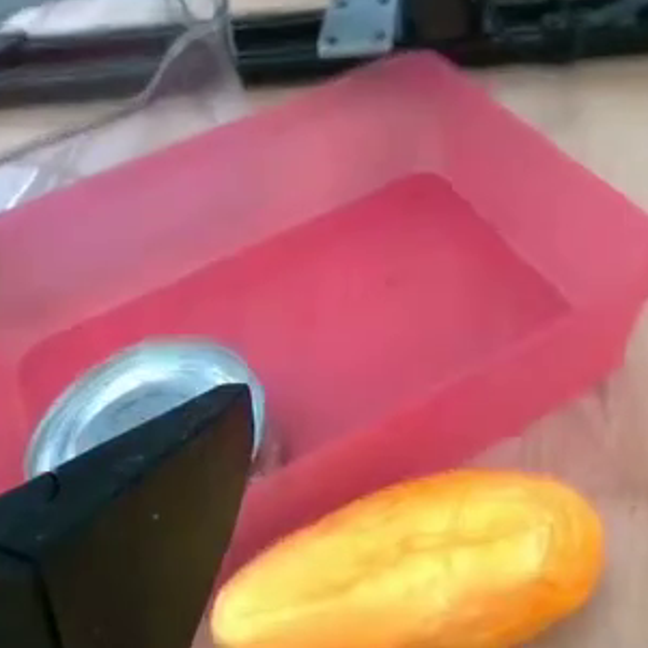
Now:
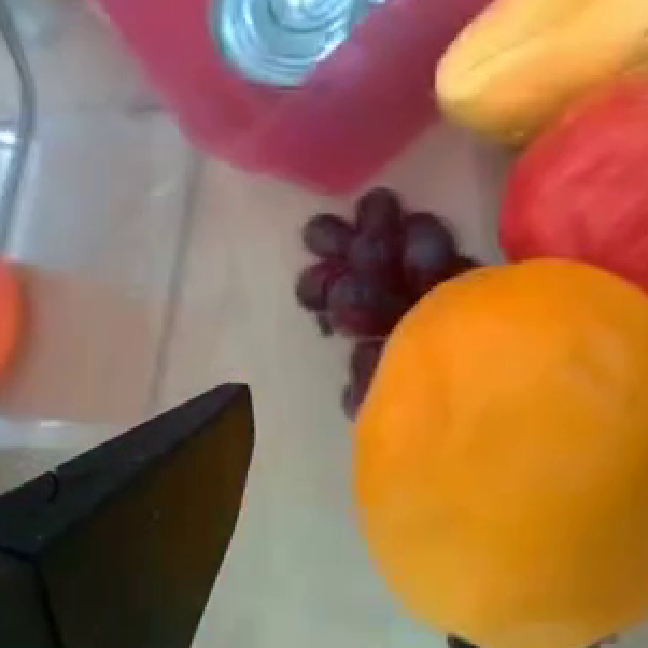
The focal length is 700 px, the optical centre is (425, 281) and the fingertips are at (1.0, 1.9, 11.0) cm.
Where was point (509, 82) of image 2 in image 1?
[281, 643]
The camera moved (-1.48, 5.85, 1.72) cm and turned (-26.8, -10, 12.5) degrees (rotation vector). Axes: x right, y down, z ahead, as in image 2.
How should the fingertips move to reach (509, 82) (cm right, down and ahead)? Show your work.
In image 1: (281, 643)
Lens distortion: small
Corrected for the turn = (281, 643) rotated by (26.8, 10, -12.5) degrees = (453, 294)
Shift in y = 294 - 82 = 212 px
Pixels from centre = 294 - 281 = 13 px
Depth = (focal length * move down - pixels from centre * move ahead) / shift = (700 * 5.85 - 13 * 1.72) / 212 = (4095 - 22.36) / 212 = 4072.64 / 212 = 19.2 cm
Right of the camera = (x - centre x) * depth / focal length = (509 - 425) * 19.2 / 700 = 2.3 cm
Down from the camera = (y - centre y) * depth / focal length = (82 - 281) * 19.2 / 700 = -5.5 cm
From the fingertips = (right, down, depth) - fingertips = (2.3, -5.5, 19.2) - (1.0, 1.9, 11.0) = (1.3, -7.4, 8.2) cm
Between the fingers? no
